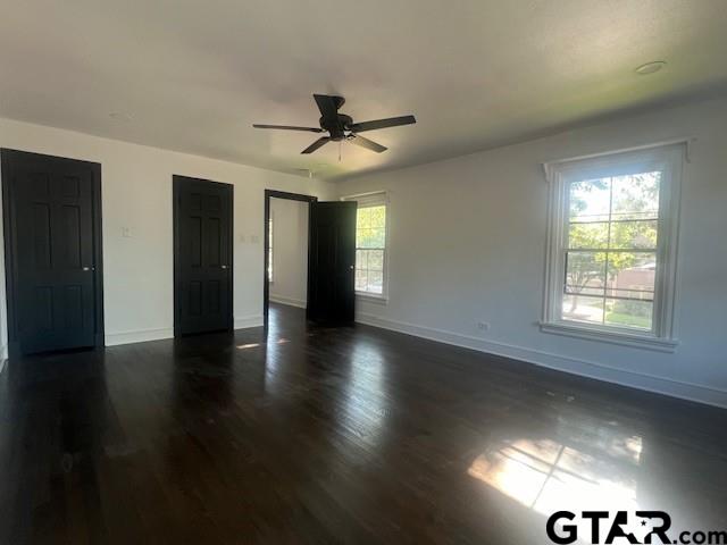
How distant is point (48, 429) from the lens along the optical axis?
2.46 meters

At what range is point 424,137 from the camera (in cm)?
419

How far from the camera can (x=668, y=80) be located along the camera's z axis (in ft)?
9.06

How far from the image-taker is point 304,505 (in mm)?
1793

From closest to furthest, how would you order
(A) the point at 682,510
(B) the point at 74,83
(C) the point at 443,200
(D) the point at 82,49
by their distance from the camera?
1. (A) the point at 682,510
2. (D) the point at 82,49
3. (B) the point at 74,83
4. (C) the point at 443,200

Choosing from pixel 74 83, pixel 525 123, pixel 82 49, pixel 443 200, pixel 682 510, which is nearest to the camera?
pixel 682 510

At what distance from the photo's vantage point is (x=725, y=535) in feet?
5.45

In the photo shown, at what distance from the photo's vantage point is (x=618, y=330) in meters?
3.65

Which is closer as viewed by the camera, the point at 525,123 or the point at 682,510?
the point at 682,510

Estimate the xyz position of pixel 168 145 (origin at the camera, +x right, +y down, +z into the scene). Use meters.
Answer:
(-2.50, -1.63, 4.70)

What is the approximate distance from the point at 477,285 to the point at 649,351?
1890 mm

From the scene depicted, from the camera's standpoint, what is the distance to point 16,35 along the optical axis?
91.2 inches

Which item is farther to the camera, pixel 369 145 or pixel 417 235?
pixel 417 235

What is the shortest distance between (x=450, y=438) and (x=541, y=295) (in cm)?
242

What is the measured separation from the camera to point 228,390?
128 inches

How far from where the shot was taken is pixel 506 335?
14.9ft

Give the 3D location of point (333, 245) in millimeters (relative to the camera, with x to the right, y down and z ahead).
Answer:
(-532, -471, 6469)

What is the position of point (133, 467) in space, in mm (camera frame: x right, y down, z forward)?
(-1294, 1096, 2061)

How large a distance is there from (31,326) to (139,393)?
2125 mm

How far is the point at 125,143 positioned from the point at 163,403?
3418 mm

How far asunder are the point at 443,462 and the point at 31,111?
484 centimetres

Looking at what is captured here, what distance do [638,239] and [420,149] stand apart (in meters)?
2.55

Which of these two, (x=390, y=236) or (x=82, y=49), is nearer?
(x=82, y=49)
